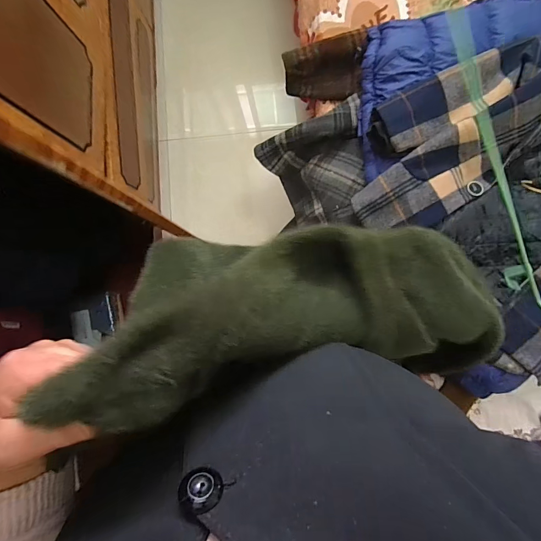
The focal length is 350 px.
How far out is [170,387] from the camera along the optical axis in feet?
0.650

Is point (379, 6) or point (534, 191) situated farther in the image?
point (379, 6)

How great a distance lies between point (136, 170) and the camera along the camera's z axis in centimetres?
109.1

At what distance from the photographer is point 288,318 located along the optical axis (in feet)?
0.875

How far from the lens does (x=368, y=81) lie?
2.215ft

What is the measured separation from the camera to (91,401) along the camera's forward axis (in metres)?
0.173

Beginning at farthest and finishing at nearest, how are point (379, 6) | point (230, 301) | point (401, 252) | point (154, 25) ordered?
point (154, 25)
point (379, 6)
point (401, 252)
point (230, 301)

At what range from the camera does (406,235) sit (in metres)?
0.358

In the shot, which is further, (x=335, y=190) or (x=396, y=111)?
(x=335, y=190)

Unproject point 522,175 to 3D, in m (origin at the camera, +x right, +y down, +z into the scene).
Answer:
(0.454, -0.171, 0.621)

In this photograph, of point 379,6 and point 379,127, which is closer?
point 379,127

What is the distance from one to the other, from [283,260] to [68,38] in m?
0.851

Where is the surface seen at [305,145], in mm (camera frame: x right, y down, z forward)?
(76, -269, 749)

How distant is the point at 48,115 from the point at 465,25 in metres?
0.860

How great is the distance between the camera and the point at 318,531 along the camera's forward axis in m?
0.165

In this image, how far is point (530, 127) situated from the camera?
609 mm

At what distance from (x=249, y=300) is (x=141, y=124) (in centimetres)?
110.9

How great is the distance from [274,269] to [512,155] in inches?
22.90

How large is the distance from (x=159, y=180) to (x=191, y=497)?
1.321m

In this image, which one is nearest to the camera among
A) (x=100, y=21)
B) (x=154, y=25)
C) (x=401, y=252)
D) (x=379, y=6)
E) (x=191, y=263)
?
(x=191, y=263)

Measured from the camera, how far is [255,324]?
0.796ft

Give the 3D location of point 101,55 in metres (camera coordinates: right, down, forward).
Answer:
(-0.458, -0.583, 0.952)

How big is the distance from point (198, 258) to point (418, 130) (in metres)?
0.501
